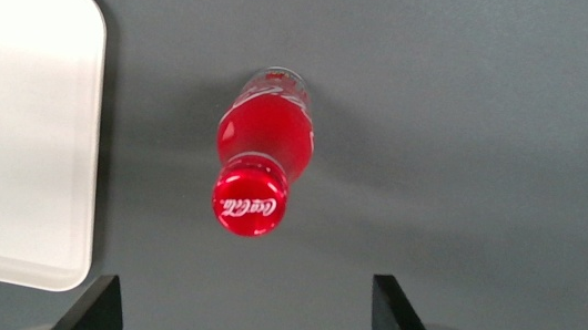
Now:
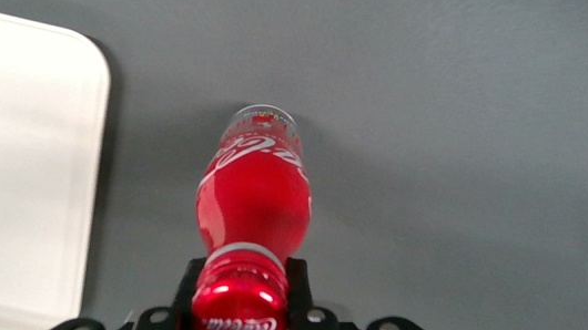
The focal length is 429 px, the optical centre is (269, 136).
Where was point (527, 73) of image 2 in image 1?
[529, 3]
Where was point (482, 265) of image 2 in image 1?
[487, 204]
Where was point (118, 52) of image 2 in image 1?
[114, 6]
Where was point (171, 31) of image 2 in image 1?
out of view
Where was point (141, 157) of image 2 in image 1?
[142, 109]
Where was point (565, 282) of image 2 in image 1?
[572, 219]
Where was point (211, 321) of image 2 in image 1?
moved
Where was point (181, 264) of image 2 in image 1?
[187, 213]
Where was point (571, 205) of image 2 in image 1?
[578, 140]
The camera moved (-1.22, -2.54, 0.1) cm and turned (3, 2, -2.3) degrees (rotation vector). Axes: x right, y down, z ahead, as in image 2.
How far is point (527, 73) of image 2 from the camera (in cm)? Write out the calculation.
In image 1: (529, 3)
Lens distortion: small
Without the rotation = (529, 3) rotated by (-3, -2, 2.3) degrees = (510, 39)
Shift in y = 39 - 73 = -34 px
Pixels from centre = 39 - 136 = -97 px
Depth = (focal length × move down - pixels from centre × move ahead) / shift = (429 × (-2.54) - (-97) × 0.1) / (-34) = (-1089.66 - (-9.7)) / (-34) = -1079.96 / (-34) = 31.8 cm
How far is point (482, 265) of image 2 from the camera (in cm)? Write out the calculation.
In image 1: (487, 204)
Lens distortion: small
Without the rotation = (487, 204) rotated by (-3, -2, 2.3) degrees = (467, 234)
Shift in y = 234 - 265 = -31 px
Pixels from centre = 234 - 136 = 98 px
Depth = (focal length × move down - pixels from centre × move ahead) / shift = (429 × (-2.54) - 98 × 0.1) / (-31) = (-1089.66 - 9.8) / (-31) = -1099.46 / (-31) = 35.5 cm
